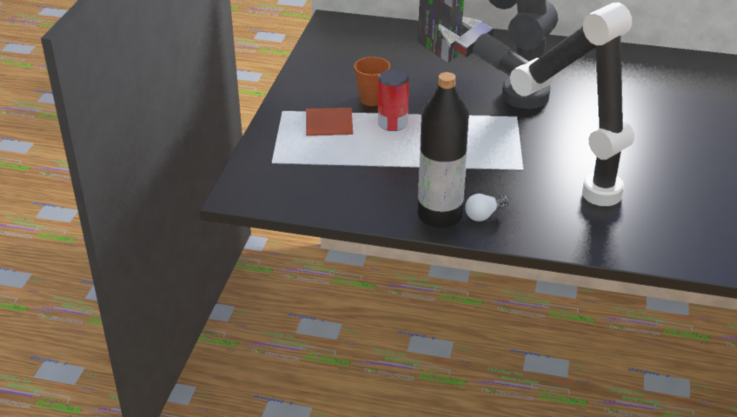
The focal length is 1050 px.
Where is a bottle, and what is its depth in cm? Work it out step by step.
Pixel: (442, 155)
Edge pixels: (419, 149), (465, 150)
Size in pixels = √((465 − 419)² + (150 − 149)²) = 46 px
Real size ≈ 8.5 cm
Depth = focal length × real size / size in pixels = 1050 × 8.5 / 46 = 194.0 cm
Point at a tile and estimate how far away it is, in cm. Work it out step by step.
Pixel: (328, 122)
Edge pixels: (305, 122), (352, 121)
Size in pixels = √((352 − 305)² + (122 − 121)²) = 47 px
Real size ≈ 10.1 cm
Depth = focal length × real size / size in pixels = 1050 × 10.1 / 47 = 225.6 cm
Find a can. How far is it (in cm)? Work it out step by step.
Pixel: (393, 100)
Edge pixels: (393, 69), (393, 130)
Size in pixels = 130 − 69 = 61 px
Real size ≈ 13.2 cm
Depth = focal length × real size / size in pixels = 1050 × 13.2 / 61 = 227.2 cm
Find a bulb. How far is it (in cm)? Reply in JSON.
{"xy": [484, 206], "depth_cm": 201.6}
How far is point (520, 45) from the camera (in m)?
2.286
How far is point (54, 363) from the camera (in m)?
2.870
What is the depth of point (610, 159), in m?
2.033
